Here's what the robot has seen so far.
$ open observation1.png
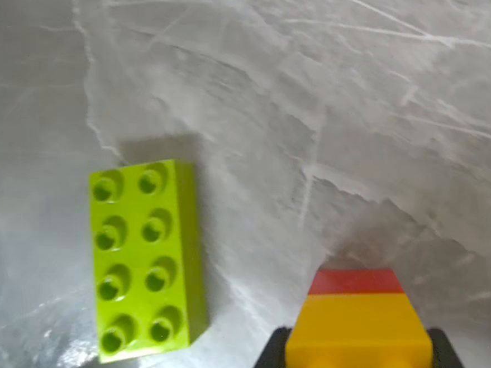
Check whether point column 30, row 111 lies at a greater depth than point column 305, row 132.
Yes

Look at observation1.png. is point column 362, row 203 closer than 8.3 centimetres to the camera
No

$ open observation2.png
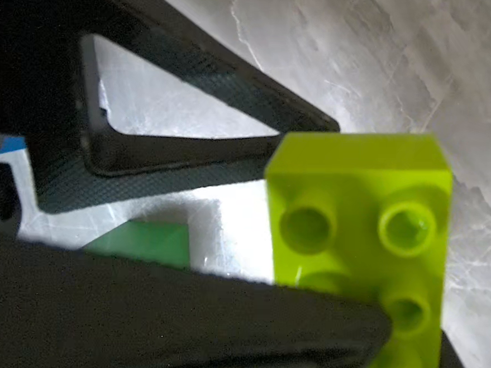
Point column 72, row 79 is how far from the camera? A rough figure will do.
10 centimetres

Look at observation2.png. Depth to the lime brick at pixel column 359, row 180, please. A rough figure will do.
6 centimetres

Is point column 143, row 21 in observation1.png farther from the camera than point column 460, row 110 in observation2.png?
Yes

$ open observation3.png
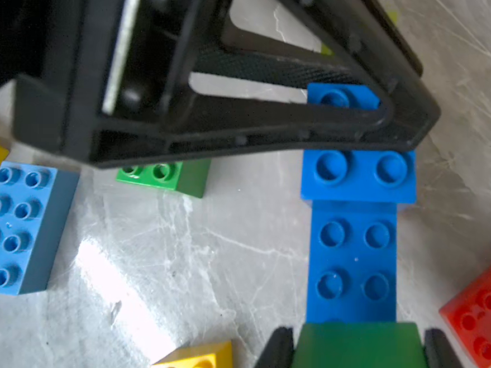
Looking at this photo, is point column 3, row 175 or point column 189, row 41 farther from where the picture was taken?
Point column 3, row 175

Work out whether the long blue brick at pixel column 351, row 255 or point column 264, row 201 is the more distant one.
Point column 264, row 201

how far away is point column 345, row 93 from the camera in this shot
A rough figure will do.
11 centimetres

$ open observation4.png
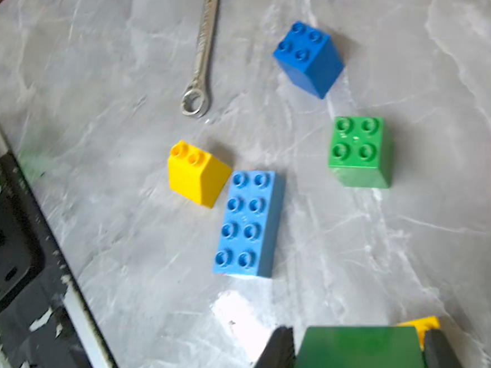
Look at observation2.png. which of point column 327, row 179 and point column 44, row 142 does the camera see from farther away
Point column 44, row 142

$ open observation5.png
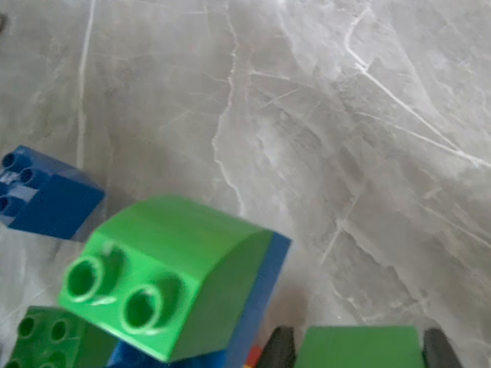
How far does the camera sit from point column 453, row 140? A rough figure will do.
19 centimetres

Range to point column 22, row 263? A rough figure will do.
28 centimetres

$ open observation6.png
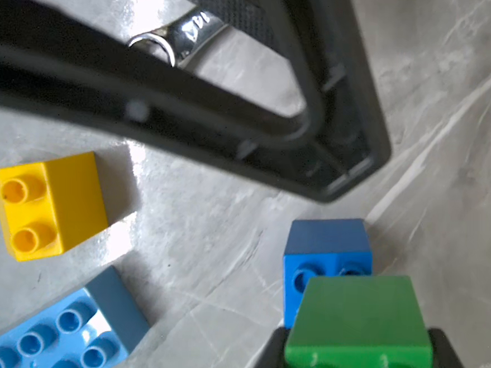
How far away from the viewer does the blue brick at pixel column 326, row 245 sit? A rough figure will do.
14 centimetres

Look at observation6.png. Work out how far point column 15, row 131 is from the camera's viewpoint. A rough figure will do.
19 centimetres

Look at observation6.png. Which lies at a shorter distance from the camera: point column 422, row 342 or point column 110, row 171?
Point column 422, row 342

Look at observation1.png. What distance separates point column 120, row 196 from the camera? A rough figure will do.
16 centimetres

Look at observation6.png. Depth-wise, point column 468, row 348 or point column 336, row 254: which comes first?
Point column 336, row 254

